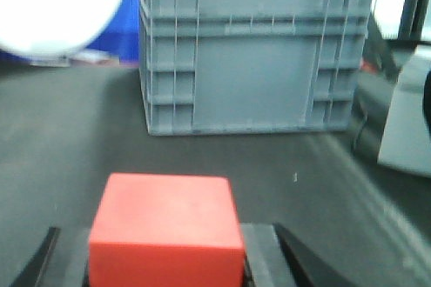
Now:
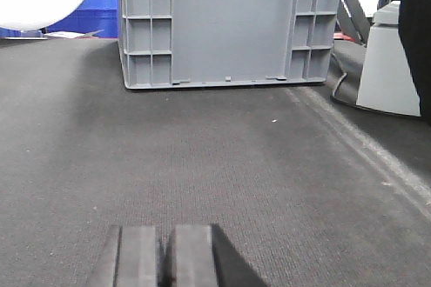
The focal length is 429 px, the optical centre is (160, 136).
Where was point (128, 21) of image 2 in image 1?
[152, 73]
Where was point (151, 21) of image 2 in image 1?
[174, 74]
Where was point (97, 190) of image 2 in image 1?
hidden
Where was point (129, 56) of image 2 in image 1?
[152, 106]
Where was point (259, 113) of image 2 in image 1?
[280, 168]
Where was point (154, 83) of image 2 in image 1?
[176, 130]
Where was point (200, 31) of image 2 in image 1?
[223, 81]
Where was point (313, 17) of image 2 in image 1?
[336, 71]
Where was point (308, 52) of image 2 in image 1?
[329, 103]
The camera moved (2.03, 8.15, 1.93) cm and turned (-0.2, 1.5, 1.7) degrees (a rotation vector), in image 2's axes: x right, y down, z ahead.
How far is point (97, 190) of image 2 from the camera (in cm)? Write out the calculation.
Same point in image 1: hidden, so can't triangulate
Depth: about 46.5 cm
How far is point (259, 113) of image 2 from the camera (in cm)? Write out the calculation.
Same point in image 1: (280, 168)
Lens distortion: small
Corrected for the turn = (280, 168) rotated by (0.2, -1.5, -1.7) degrees = (269, 163)
Disparity in y = 163 - 113 = 50 px
Pixels from centre = 163 - 136 = 27 px
Depth = (focal length * move down - pixels from centre * move ahead) / disparity = (429 * 8.15 - 27 * 1.93) / 50 = (3496.35 - 52.11) / 50 = 3444.24 / 50 = 68.9 cm
